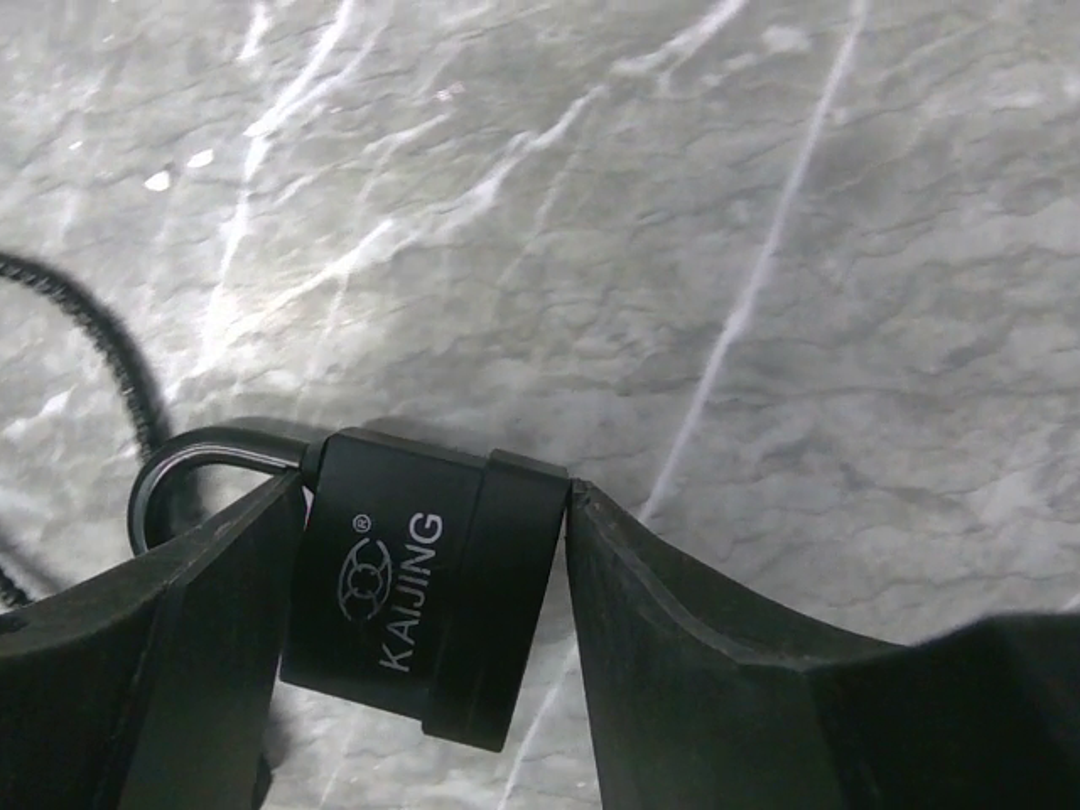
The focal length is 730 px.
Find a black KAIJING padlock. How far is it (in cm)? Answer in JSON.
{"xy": [432, 527], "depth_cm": 13.9}
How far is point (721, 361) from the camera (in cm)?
15.5
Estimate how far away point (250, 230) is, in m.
0.157
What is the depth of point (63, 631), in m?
0.070
